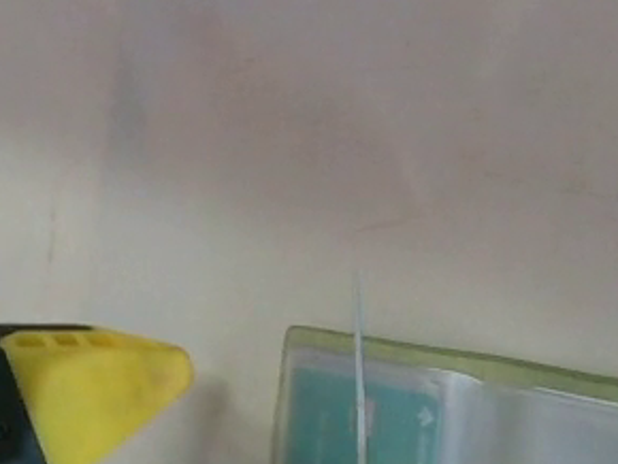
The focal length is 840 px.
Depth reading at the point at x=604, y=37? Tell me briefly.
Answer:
Depth: 191mm.
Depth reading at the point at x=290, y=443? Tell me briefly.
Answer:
Depth: 250mm.
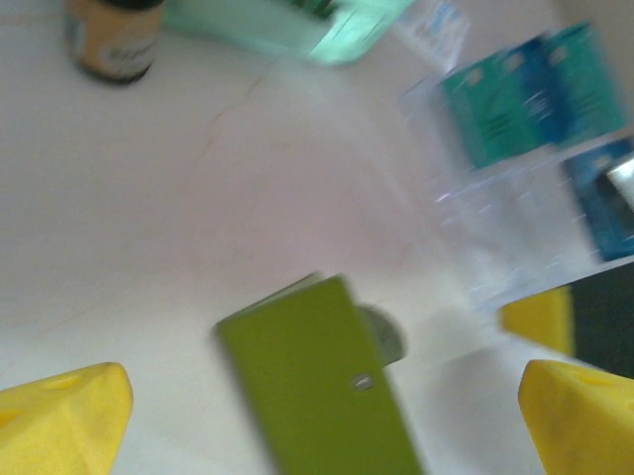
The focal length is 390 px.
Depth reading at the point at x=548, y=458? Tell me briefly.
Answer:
Depth: 83mm.
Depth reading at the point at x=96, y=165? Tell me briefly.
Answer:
Depth: 209mm.
